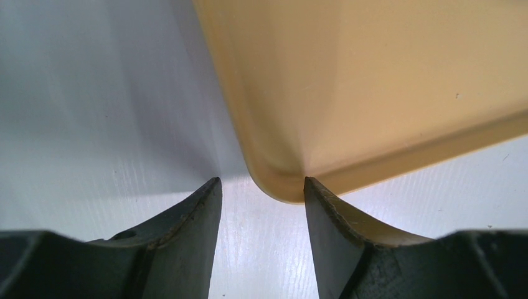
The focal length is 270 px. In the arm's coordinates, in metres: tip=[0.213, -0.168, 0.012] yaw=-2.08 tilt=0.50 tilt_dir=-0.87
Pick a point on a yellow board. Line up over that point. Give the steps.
Yellow board: pixel (375, 86)
Going straight down, the gripper lands at: (261, 180)
Offset right in the picture ≈ 0.061 m
Offset up in the picture ≈ 0.050 m
Picture right, in the arm's axes = (cos(yaw), sin(yaw)) = (cos(-2.08), sin(-2.08)) = (-0.487, -0.873)
Picture up, in the arm's axes = (-sin(yaw), cos(yaw)) = (0.873, -0.487)
Move = offset right × picture right + offset up × picture up = 0.061 × (-0.487, -0.873) + 0.050 × (0.873, -0.487) = (0.014, -0.078) m
Target = tip + move = (0.213, -0.168) + (0.014, -0.078) = (0.227, -0.246) m
Length of the move = √(0.014² + (-0.078)²) = 0.079 m
Lined up already (within 0.02 m)? 0.079 ≥ 0.02, so no
